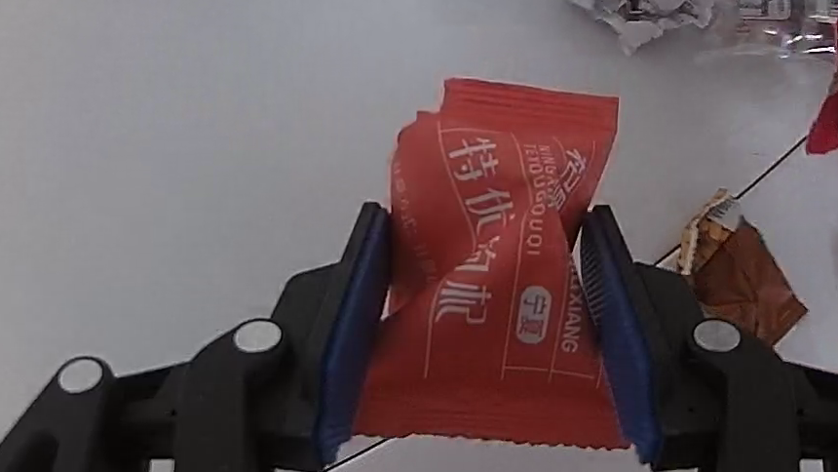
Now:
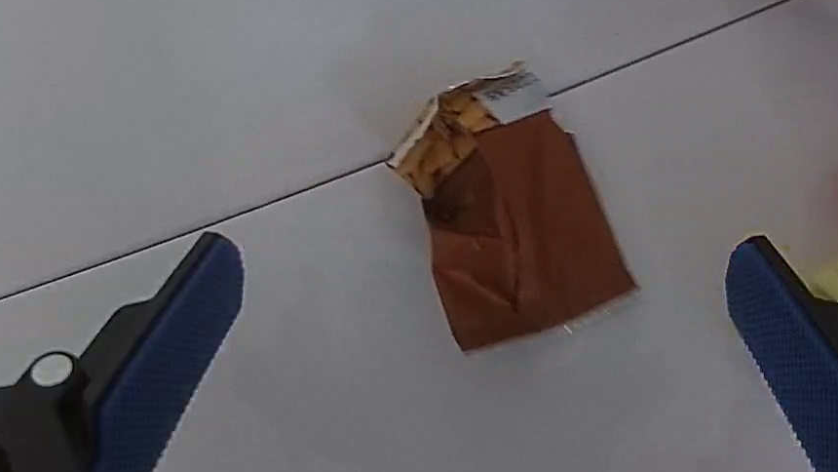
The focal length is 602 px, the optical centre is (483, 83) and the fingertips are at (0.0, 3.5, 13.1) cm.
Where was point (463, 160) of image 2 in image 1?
[707, 261]
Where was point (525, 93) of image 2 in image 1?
[732, 210]
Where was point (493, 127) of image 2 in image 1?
[729, 235]
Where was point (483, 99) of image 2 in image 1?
[715, 219]
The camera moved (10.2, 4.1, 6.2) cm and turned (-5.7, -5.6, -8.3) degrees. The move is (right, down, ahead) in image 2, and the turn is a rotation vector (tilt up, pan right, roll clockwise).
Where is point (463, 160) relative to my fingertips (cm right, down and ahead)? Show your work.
Same point in image 1: (707, 261)
Lens distortion: too large to triangulate
Depth by eye ≈ 13.9 cm
Right of the camera = (x − centre x) × depth / focal length = (463 − 483) × 13.9 / 602 = -0.5 cm
Down from the camera = (y − centre y) × depth / focal length = (160 − 83) × 13.9 / 602 = 1.8 cm
From the fingertips = (right, down, depth) − fingertips = (-0.5, 1.8, 13.9) − (0.0, 3.5, 13.1) = (-0.5, -1.7, 0.8) cm
If I closed now, would that point be between the fingertips? maybe
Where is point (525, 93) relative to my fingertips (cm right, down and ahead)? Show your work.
Same point in image 1: (732, 210)
Lens distortion: too large to triangulate
Depth by eye ≈ 15.4 cm
Right of the camera = (x − centre x) × depth / focal length = (525 − 483) × 15.4 / 602 = 1.1 cm
Down from the camera = (y − centre y) × depth / focal length = (93 − 83) × 15.4 / 602 = 0.3 cm
From the fingertips = (right, down, depth) − fingertips = (1.1, 0.3, 15.4) − (0.0, 3.5, 13.1) = (1.1, -3.2, 2.3) cm
If I closed now, would that point be between the fingertips? no
